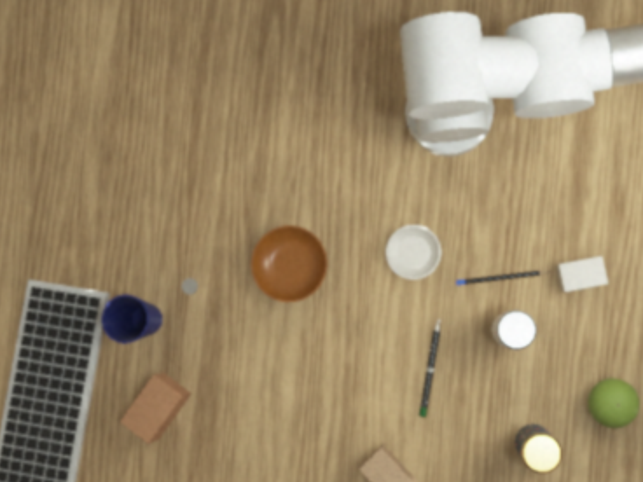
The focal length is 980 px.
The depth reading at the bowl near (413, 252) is 1.47 m.
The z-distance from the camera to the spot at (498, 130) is 1.47 m.
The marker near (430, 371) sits 1.44 m from the camera.
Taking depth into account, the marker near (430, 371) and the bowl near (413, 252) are 0.18 m apart.
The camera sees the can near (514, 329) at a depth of 1.31 m.
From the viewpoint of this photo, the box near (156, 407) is 1.44 m away.
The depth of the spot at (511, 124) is 1.47 m.
